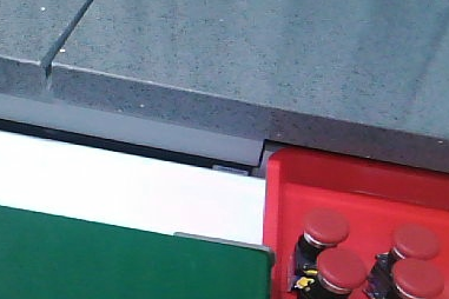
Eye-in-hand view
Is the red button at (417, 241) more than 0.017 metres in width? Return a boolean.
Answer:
true
